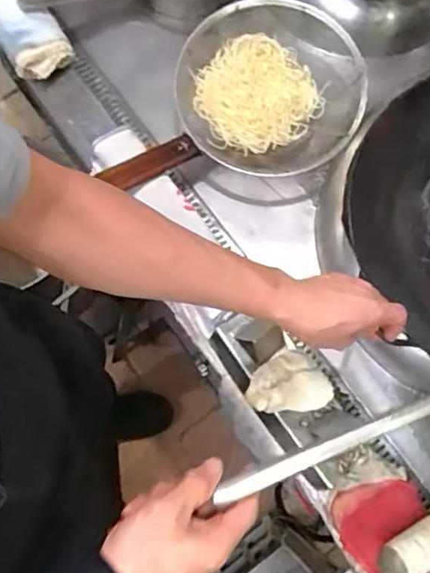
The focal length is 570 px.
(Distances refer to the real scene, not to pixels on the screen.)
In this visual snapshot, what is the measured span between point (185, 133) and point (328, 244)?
28.4 cm

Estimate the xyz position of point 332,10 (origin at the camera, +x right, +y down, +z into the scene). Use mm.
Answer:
(198, -464, 949)

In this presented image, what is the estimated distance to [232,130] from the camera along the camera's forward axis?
891 mm

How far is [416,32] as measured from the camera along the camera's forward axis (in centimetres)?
98.1

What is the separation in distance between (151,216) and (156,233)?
0.059 feet

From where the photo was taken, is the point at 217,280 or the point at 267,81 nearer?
the point at 217,280

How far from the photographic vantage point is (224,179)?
0.929 m

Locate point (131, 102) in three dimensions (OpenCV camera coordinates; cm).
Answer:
(-13.7, -30.6, 95.2)

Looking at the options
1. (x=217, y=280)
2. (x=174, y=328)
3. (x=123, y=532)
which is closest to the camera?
(x=123, y=532)

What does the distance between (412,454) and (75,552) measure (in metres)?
0.521

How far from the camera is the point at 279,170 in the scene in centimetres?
86.2

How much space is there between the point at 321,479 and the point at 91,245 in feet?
1.494

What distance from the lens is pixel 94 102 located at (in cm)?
89.7

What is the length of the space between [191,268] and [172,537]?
0.229 metres

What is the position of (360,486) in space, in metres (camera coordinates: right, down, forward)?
(0.184, 0.253, 0.718)

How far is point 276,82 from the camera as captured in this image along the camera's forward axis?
0.924 metres

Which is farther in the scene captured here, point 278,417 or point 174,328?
point 174,328

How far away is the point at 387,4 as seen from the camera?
36.49 inches

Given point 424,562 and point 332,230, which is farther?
point 332,230

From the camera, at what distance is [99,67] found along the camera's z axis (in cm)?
96.6

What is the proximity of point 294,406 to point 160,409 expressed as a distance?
840mm

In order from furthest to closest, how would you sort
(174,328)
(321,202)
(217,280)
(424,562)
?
(174,328), (321,202), (424,562), (217,280)

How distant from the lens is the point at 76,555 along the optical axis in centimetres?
45.2
